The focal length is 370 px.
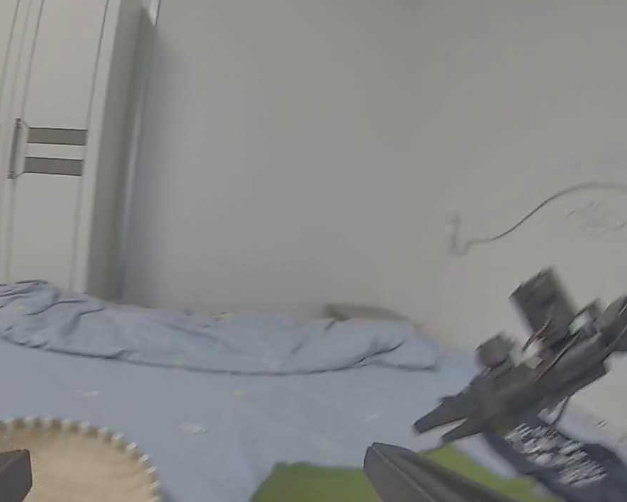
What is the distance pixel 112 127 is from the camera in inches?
53.53

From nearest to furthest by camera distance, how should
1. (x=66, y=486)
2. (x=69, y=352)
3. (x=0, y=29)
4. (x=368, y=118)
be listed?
(x=66, y=486)
(x=69, y=352)
(x=0, y=29)
(x=368, y=118)

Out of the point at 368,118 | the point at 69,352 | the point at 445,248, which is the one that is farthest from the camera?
the point at 368,118

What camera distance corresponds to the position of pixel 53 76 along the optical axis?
1.101m

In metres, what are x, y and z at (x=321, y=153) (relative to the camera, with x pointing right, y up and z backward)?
(0.055, 0.531, -2.033)

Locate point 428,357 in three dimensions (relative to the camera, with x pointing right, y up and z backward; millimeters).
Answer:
(386, -335, -1193)

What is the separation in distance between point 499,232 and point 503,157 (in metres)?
0.305

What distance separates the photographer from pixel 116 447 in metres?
0.375

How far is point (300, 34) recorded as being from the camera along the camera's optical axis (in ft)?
6.370

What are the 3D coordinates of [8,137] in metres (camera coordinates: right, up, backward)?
(-1.130, 0.476, -1.054)

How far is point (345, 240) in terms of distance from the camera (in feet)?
6.953

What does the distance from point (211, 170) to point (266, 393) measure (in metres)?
1.349

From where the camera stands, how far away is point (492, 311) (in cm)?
140.2

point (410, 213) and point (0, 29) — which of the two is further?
point (410, 213)

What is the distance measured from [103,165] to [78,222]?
10.64 inches

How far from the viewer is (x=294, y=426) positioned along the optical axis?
2.182 feet

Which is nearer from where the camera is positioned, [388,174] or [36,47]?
[36,47]

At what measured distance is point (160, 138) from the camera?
5.672 ft

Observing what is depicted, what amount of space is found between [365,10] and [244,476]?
2411 mm

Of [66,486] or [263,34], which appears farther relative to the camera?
[263,34]

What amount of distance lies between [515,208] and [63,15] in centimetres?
188.7

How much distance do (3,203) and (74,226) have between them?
1.036 ft

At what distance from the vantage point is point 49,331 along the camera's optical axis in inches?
29.26
